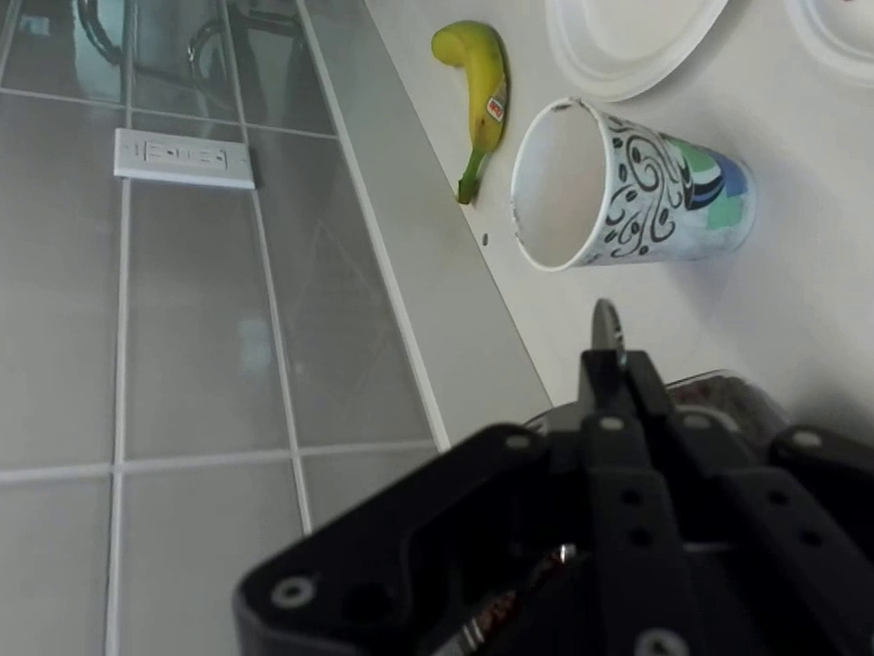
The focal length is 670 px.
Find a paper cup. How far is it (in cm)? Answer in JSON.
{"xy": [629, 197], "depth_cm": 31.2}
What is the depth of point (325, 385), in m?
0.49
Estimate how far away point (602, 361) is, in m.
0.16
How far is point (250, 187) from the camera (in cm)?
61.9
